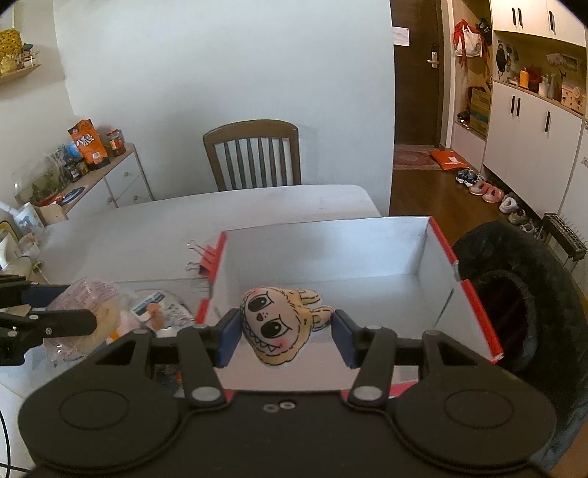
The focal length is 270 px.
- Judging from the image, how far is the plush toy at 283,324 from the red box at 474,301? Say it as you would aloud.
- Twenty centimetres.
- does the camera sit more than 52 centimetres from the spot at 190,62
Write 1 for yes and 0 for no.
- 1
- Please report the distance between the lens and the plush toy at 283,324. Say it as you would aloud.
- Fourteen centimetres.
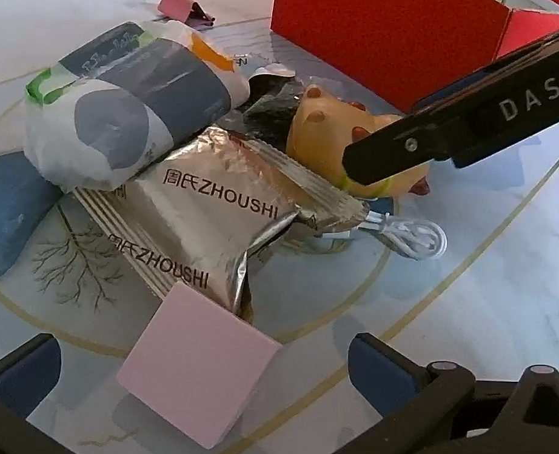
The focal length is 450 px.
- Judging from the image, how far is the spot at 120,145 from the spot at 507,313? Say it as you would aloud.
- Twenty centimetres.
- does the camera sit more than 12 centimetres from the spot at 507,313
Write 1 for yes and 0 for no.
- 1
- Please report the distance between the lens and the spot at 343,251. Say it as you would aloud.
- Twenty-two centimetres.
